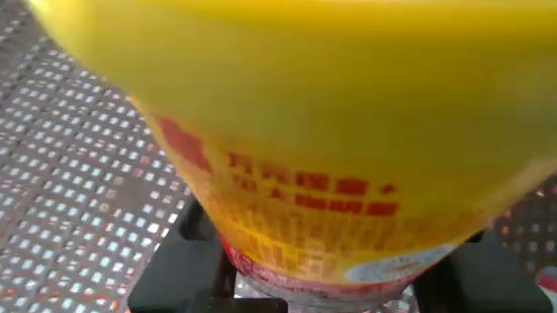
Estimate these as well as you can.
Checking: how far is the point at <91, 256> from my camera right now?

Roughly 0.247 m.

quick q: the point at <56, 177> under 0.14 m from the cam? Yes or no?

no

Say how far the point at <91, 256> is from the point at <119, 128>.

Close to 0.101 m.

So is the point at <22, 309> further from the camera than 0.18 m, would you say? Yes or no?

yes

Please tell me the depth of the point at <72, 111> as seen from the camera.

It's roughly 0.285 m from the lens.

